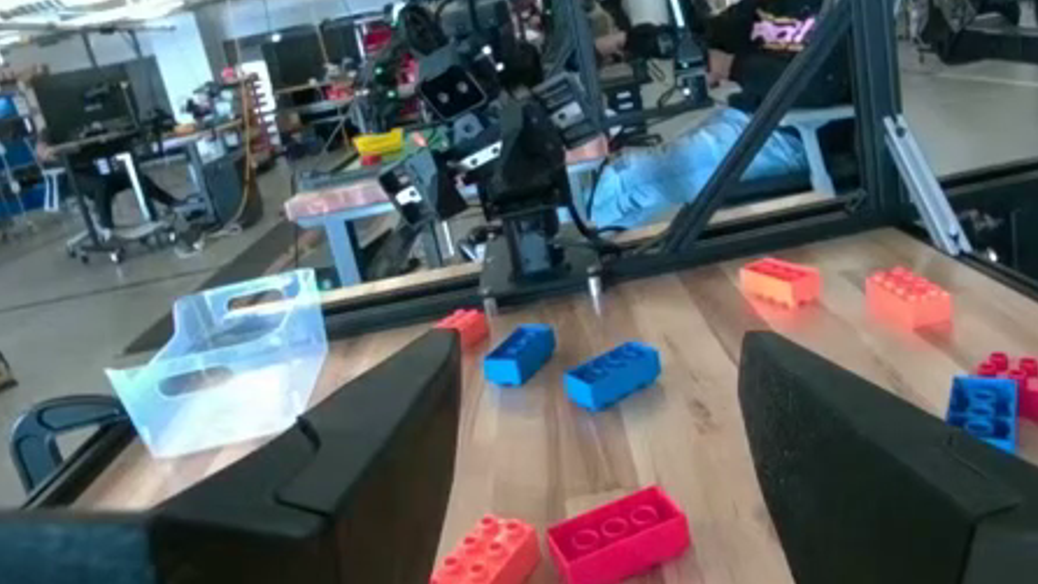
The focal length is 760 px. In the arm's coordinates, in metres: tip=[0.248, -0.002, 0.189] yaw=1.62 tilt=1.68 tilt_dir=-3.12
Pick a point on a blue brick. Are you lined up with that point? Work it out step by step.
Blue brick: at (983, 396)
Where the gripper would land if lowered straight down: below the image
Offset right in the image ≈ 0.195 m
Offset up in the image ≈ 0.276 m
Image right, in the arm's axes = (cos(yaw), sin(yaw)) = (cos(1.62), sin(1.62)) = (-0.049, 0.999)
Image up, in the arm's axes = (-sin(yaw), cos(yaw)) = (-0.999, -0.049)
Move = offset right × image right + offset up × image up = 0.195 × (-0.049, 0.999) + 0.276 × (-0.999, -0.049) = (-0.285, 0.181) m
New position = tip + move = (0.248, -0.002) + (-0.285, 0.181) = (-0.037, 0.179) m
Distance to move = √((-0.285)² + 0.181²) = 0.338 m
Lined up (within 0.02 m)? 0.338 ≥ 0.02, so no
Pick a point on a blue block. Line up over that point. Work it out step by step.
Blue block: at (620, 371)
Where the gripper would land if lowered straight down: below the image
Offset right in the image ≈ 0.004 m
Offset up in the image ≈ 0.393 m
Image right, in the arm's axes = (cos(yaw), sin(yaw)) = (cos(1.62), sin(1.62)) = (-0.049, 0.999)
Image up, in the arm's axes = (-sin(yaw), cos(yaw)) = (-0.999, -0.049)
Move = offset right × image right + offset up × image up = 0.004 × (-0.049, 0.999) + 0.393 × (-0.999, -0.049) = (-0.393, -0.015) m
New position = tip + move = (0.248, -0.002) + (-0.393, -0.015) = (-0.145, -0.017) m
Distance to move = √((-0.393)² + (-0.015)²) = 0.393 m
Lined up before moving (within 0.02 m)? 0.393 ≥ 0.02, so no
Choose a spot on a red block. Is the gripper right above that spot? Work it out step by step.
Red block: at (624, 536)
Where the gripper would land if lowered straight down: below the image
Offset right in the image ≈ -0.011 m
Offset up in the image ≈ 0.216 m
Image right, in the arm's axes = (cos(yaw), sin(yaw)) = (cos(1.62), sin(1.62)) = (-0.049, 0.999)
Image up, in the arm's axes = (-sin(yaw), cos(yaw)) = (-0.999, -0.049)
Move = offset right × image right + offset up × image up = -0.011 × (-0.049, 0.999) + 0.216 × (-0.999, -0.049) = (-0.215, -0.022) m
New position = tip + move = (0.248, -0.002) + (-0.215, -0.022) = (0.033, -0.024) m
Distance to move = √((-0.215)² + (-0.022)²) = 0.216 m
Lined up (within 0.02 m)? 0.216 ≥ 0.02, so no
